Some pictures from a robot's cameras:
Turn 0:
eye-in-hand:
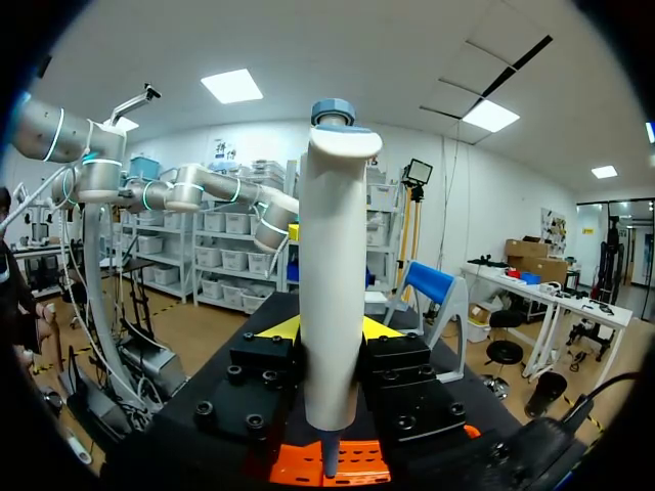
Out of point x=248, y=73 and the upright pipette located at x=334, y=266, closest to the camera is the upright pipette located at x=334, y=266.
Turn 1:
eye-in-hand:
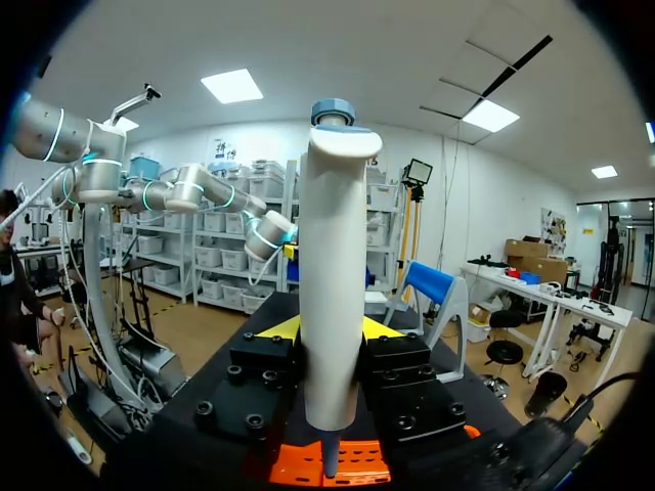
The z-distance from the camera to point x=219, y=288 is 2.33 meters.
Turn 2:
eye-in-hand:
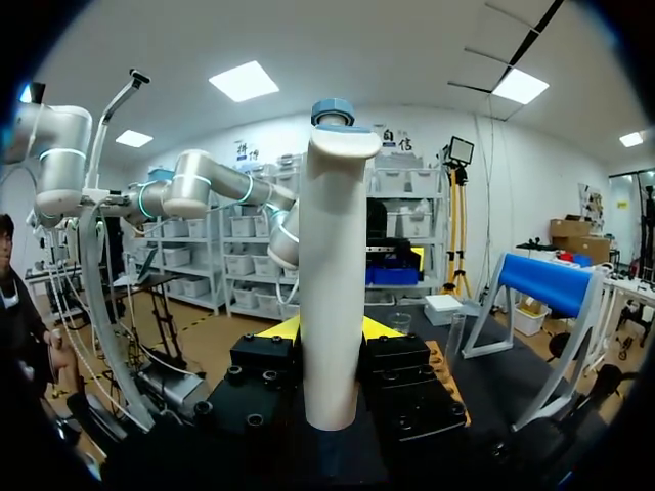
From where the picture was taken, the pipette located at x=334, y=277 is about 0.07 meters away.
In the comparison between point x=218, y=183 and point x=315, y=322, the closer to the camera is point x=315, y=322.
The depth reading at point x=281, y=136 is 2.59 meters.
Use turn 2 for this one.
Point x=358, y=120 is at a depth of 2.41 meters.
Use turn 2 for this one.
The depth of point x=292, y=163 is 2.03 meters.
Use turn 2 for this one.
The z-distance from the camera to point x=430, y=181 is 1.81 meters.
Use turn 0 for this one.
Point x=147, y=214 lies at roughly 2.25 meters from the camera.
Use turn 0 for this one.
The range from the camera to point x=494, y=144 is 2.41 meters.
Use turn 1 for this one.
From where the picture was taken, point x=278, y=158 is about 2.71 meters away.
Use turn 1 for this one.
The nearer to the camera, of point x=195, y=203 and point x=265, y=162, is point x=195, y=203.
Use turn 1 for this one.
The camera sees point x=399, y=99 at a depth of 2.00 meters.
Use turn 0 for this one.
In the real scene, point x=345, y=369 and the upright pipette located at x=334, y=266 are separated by 0.04 meters, point to point.
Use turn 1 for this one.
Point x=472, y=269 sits 2.19 meters from the camera.
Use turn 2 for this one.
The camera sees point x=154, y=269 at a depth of 2.67 meters.
